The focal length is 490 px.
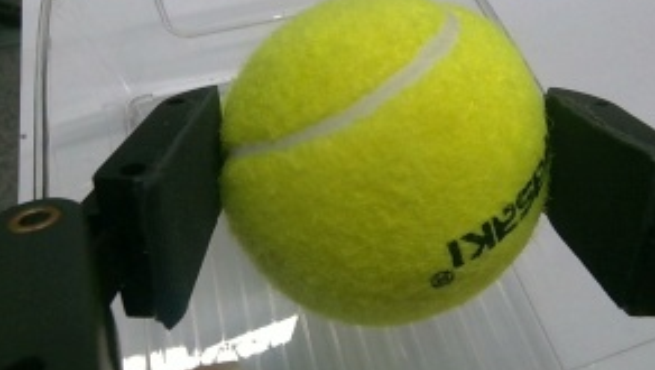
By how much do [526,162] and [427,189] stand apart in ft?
0.059

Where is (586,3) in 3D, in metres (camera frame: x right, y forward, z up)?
(0.159, 0.285, 0.111)

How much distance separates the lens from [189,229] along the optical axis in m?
0.084

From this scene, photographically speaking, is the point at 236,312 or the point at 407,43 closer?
the point at 407,43

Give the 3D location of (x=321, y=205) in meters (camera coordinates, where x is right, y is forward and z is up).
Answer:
(-0.001, 0.071, -0.003)

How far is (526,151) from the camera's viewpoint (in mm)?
73

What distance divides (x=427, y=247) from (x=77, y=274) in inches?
1.83

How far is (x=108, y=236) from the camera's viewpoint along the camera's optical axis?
76 mm

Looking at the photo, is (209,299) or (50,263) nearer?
(50,263)

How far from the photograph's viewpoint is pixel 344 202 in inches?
2.74

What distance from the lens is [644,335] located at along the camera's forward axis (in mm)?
189

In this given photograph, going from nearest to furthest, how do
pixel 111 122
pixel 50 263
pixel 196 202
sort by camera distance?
pixel 50 263
pixel 196 202
pixel 111 122

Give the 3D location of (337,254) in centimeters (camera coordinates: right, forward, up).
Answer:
(0.2, 7.3, -1.0)

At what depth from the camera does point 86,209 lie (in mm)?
79

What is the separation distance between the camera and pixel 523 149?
73mm

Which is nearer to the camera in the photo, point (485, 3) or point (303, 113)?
point (303, 113)

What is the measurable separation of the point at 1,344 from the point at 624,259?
0.288ft

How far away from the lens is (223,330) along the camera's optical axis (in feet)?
0.620

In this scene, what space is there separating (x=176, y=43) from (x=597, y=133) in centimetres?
20.0

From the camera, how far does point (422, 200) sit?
2.67 inches

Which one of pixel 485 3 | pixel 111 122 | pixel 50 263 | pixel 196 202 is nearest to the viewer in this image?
pixel 50 263

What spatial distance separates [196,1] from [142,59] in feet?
0.134

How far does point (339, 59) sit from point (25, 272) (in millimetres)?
50
